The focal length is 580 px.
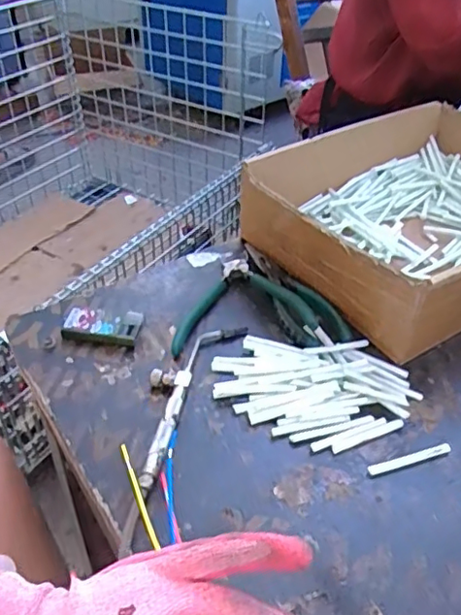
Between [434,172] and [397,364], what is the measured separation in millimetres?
311

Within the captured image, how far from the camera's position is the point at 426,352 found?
512 mm

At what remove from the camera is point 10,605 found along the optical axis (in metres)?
0.284

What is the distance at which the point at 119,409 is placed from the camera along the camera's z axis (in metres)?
0.455

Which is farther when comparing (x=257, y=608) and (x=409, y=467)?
(x=409, y=467)

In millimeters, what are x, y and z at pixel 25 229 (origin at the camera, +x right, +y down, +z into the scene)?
(-522, -199, 1460)

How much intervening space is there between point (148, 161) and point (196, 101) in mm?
261

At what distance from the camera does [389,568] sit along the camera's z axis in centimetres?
37.0

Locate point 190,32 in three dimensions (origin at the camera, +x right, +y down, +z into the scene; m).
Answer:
(-0.083, -0.573, 1.175)

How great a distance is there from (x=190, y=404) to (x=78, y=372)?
0.325 ft

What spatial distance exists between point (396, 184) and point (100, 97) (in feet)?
3.391

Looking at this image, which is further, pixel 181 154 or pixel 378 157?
pixel 181 154

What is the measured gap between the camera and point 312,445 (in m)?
0.432

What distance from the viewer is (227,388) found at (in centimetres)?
46.7

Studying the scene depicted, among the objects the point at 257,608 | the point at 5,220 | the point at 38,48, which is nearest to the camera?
the point at 257,608

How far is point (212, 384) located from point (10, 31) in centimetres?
117.4

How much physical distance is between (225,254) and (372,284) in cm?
18.3

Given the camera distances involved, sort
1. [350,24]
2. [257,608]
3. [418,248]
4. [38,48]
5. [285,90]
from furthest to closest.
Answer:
[38,48] → [285,90] → [350,24] → [418,248] → [257,608]

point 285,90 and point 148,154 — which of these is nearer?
point 285,90

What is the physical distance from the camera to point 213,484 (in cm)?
40.7

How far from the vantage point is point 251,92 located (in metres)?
1.251

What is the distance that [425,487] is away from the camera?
0.413 meters

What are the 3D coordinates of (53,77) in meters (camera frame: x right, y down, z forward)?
(-0.453, -0.590, 1.446)
